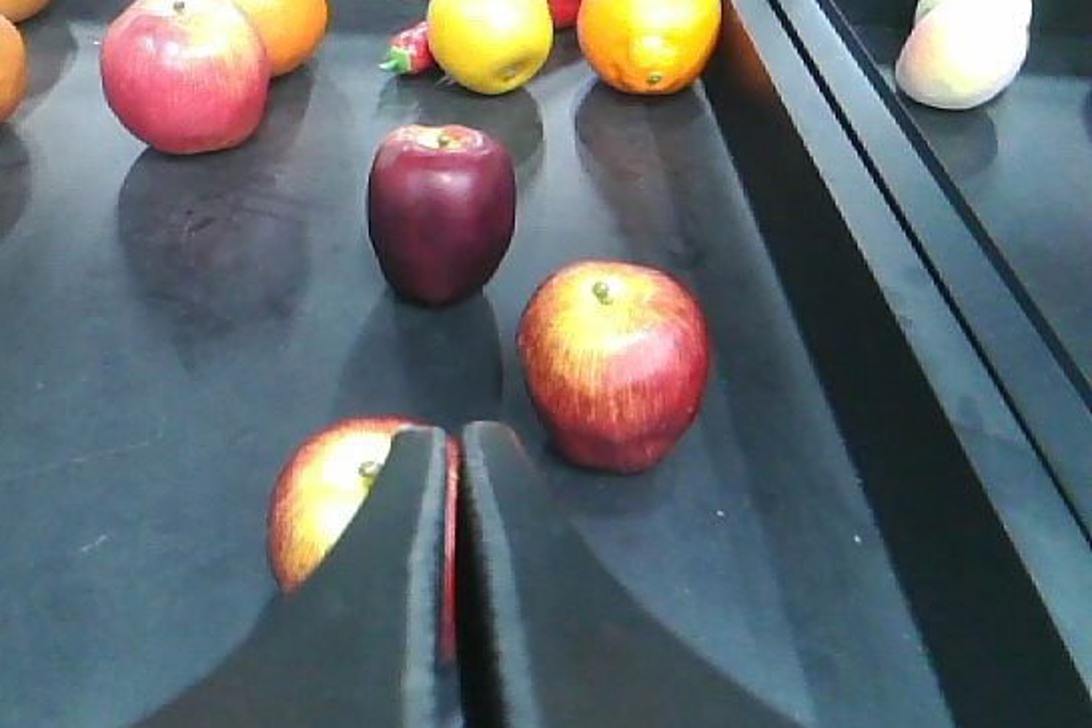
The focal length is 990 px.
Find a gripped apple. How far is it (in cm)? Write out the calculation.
Location: (614, 335)
Edges: (613, 261), (613, 470)
Span in the image = 470 - 261 = 209 px
Real span ≈ 8.4 cm
Depth = focal length · real span / span in the image = 990 · 8.4 / 209 = 39.8 cm
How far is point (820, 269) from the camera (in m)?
0.475
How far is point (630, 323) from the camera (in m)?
0.373
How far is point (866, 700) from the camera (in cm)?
34.0
